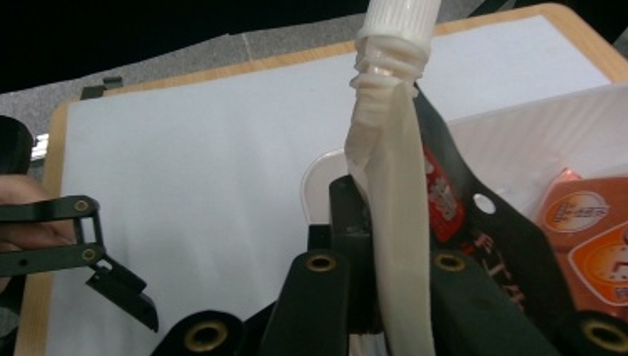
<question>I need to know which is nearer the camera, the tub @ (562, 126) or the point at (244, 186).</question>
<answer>The tub @ (562, 126)</answer>
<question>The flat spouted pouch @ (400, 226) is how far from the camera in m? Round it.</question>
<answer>Approximately 0.07 metres</answer>
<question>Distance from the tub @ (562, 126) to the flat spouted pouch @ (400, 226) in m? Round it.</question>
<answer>Approximately 0.22 metres</answer>
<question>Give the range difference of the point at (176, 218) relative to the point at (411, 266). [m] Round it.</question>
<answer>Approximately 0.21 metres</answer>
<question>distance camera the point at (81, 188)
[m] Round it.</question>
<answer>Approximately 0.30 metres</answer>
